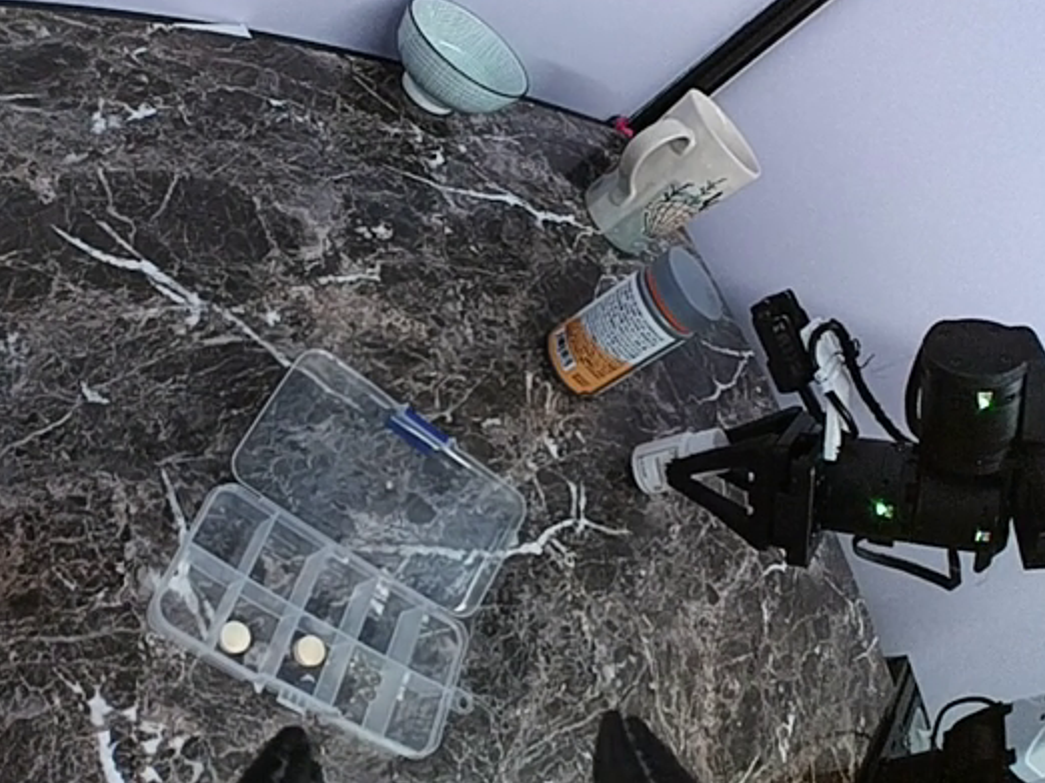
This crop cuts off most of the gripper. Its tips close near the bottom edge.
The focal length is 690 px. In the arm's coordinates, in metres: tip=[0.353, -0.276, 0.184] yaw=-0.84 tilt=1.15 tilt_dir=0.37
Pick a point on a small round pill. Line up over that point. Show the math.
Small round pill: pixel (235, 635)
Where the gripper would land: (167, 765)
Offset right in the image ~ 0.019 m
Offset up in the image ~ 0.053 m
Image right, in the arm's axes = (cos(yaw), sin(yaw)) = (cos(-0.84), sin(-0.84)) = (0.667, -0.745)
Image up, in the arm's axes = (-sin(yaw), cos(yaw)) = (0.745, 0.667)
Move = offset right * image right + offset up * image up = 0.019 * (0.667, -0.745) + 0.053 * (0.745, 0.667) = (0.052, 0.021) m
Target = tip + move = (0.353, -0.276) + (0.052, 0.021) = (0.405, -0.255) m
Distance to move = sqrt(0.052**2 + 0.021**2) = 0.056 m
Lined up before the move (within 0.02 m)? 0.056 >= 0.02, so no
